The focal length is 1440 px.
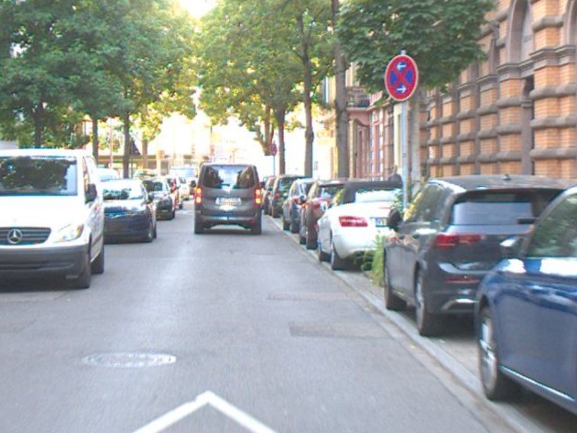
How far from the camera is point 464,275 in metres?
13.2

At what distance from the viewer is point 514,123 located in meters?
32.2

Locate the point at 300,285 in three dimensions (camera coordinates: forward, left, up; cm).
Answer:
(2007, -16, -91)

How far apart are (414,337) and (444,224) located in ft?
3.64

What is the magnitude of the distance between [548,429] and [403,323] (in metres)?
6.33

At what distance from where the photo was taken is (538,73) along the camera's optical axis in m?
29.4

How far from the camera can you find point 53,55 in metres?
33.1

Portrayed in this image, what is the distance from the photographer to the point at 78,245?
62.8 ft

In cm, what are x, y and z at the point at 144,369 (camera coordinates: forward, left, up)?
(1107, 110, -111)

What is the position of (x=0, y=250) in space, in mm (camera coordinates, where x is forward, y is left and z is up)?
(18936, 3782, -428)

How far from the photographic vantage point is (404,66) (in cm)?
1972

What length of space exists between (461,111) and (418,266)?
26.6m

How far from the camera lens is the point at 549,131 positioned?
2858 centimetres

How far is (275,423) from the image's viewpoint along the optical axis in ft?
29.0

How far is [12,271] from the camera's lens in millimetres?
19003
